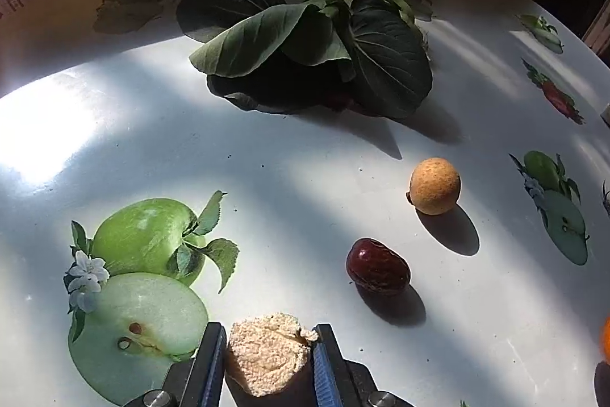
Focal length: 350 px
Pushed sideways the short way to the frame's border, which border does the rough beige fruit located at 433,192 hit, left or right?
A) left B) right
B

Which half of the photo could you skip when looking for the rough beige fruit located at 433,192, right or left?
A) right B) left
B

